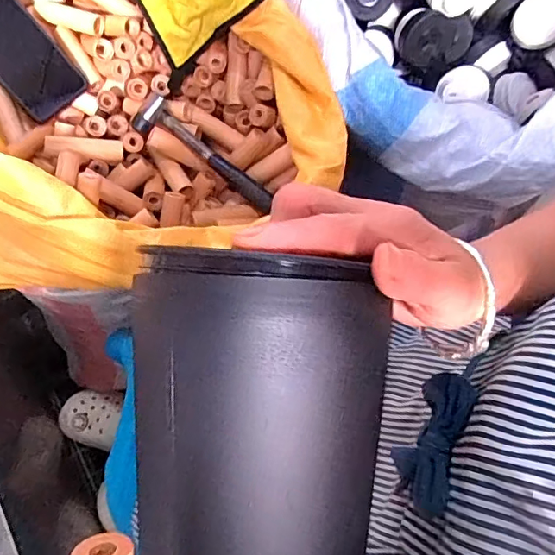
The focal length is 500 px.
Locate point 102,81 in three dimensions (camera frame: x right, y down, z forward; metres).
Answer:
(-0.204, -0.228, 0.566)

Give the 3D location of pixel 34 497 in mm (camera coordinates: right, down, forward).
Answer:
(-392, 353, 783)

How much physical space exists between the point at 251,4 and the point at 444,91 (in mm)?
345

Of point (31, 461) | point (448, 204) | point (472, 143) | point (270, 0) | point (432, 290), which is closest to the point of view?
point (432, 290)

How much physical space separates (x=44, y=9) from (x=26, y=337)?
649 mm

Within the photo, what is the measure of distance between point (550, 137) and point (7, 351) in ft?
3.057

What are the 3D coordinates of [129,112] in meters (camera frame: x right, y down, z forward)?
(-0.176, -0.196, 0.581)

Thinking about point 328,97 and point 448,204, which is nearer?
point 328,97

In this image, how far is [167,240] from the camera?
47.0 centimetres

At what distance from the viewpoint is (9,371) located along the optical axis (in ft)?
2.955

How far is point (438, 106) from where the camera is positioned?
1.849 ft

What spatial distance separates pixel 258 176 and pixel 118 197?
0.504ft

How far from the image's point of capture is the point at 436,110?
1.849 ft

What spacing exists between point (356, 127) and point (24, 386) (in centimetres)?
75.0

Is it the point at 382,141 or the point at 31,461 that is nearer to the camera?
the point at 382,141

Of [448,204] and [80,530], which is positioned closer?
[448,204]

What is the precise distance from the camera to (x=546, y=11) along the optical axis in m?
0.695

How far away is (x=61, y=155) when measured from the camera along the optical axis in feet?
1.682

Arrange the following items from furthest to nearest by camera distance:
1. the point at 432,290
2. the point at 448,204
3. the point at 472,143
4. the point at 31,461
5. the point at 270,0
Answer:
the point at 31,461 → the point at 448,204 → the point at 472,143 → the point at 270,0 → the point at 432,290

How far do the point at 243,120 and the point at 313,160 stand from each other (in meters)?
0.122

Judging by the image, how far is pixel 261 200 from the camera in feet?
1.802

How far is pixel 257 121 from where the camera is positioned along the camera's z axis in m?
0.545

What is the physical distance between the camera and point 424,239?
251 mm
